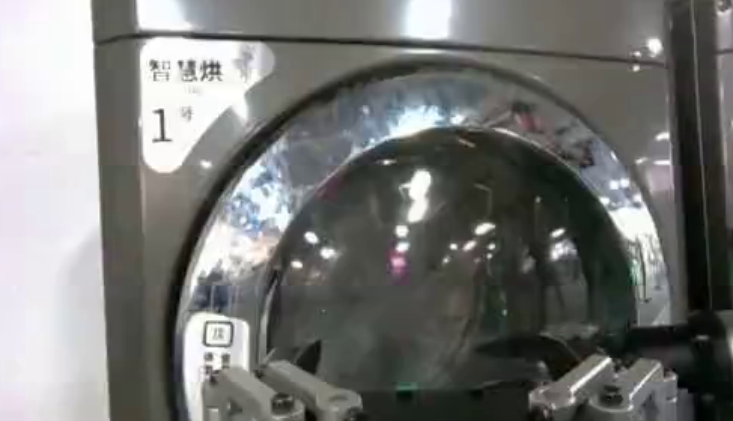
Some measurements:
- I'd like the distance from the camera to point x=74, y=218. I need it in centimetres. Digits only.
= 120.8
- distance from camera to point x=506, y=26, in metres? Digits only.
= 0.554
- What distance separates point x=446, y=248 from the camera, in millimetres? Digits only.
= 554
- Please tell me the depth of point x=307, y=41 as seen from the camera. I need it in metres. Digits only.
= 0.511
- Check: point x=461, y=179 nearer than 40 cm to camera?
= no
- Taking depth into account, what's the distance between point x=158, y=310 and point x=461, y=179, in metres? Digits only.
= 0.337
